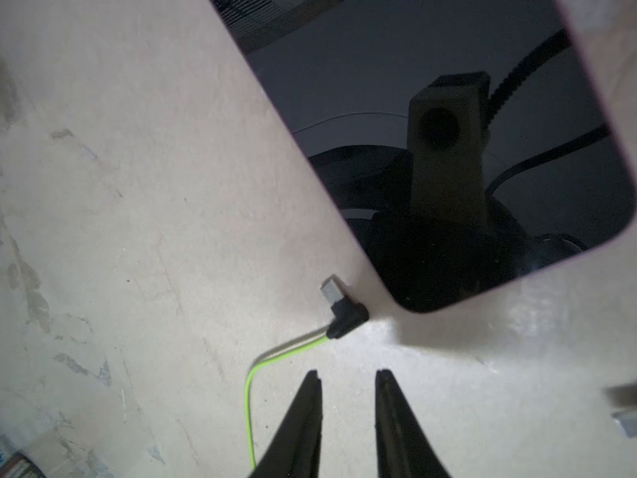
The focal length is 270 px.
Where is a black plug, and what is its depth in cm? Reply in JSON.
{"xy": [352, 314], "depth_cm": 10.9}
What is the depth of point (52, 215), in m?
0.16
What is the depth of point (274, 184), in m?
0.11
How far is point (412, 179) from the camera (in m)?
0.08
